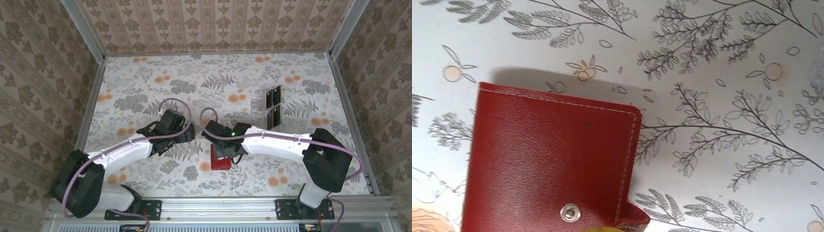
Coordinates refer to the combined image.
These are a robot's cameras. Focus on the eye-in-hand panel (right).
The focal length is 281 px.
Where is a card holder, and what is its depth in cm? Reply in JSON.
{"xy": [545, 178], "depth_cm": 12.6}
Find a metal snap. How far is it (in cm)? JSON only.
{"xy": [571, 210], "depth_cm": 12.9}
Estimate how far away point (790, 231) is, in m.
0.153
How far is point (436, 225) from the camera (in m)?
0.145
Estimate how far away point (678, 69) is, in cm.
13.9
